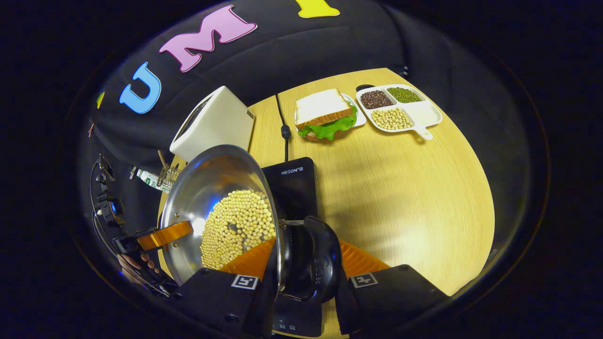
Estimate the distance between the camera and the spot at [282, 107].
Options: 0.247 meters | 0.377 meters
0.377 meters
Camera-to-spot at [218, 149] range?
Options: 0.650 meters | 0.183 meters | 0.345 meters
0.183 meters
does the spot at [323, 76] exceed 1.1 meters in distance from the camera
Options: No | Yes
No
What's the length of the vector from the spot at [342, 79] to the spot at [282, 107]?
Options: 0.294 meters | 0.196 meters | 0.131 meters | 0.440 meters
0.196 meters
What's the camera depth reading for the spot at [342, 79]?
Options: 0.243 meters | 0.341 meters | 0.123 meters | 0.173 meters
0.341 meters
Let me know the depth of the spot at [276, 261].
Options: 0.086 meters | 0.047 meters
0.086 meters
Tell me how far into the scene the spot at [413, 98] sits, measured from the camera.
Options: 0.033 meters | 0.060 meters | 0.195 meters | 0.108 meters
0.195 meters
